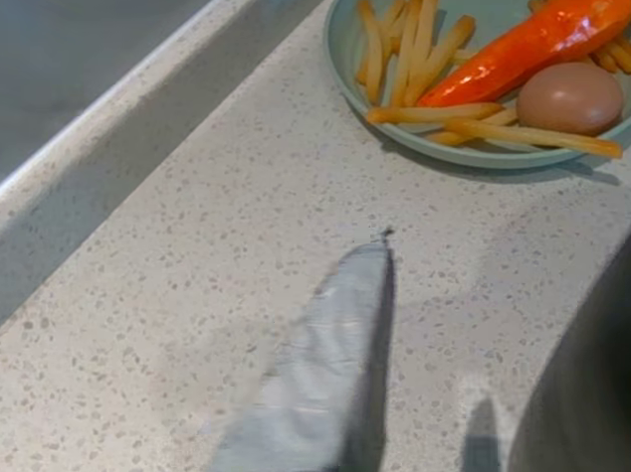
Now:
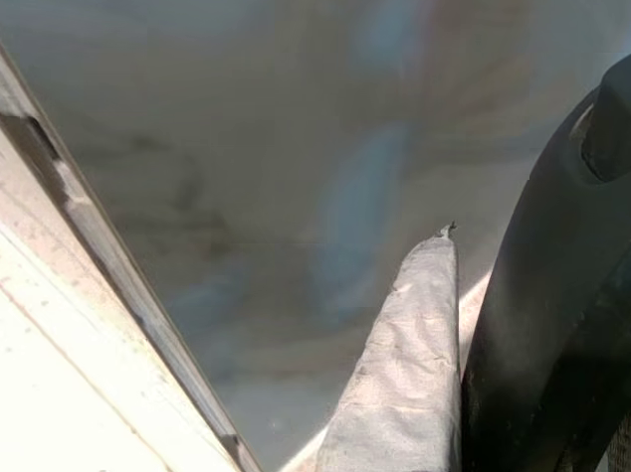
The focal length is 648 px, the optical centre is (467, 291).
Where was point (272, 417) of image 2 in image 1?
out of view
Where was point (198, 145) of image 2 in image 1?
out of view
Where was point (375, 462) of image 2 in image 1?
on the gripper
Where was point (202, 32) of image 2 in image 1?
out of view
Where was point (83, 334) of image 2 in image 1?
out of view
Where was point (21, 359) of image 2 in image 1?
out of view
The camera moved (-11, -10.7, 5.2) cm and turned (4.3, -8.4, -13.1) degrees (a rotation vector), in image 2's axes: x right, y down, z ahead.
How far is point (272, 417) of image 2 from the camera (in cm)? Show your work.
In image 1: out of view, so can't triangulate
Estimated depth ≈ 21.5 cm
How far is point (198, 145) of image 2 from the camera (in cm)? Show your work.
In image 1: out of view, so can't triangulate
Estimated depth ≈ 12.6 cm
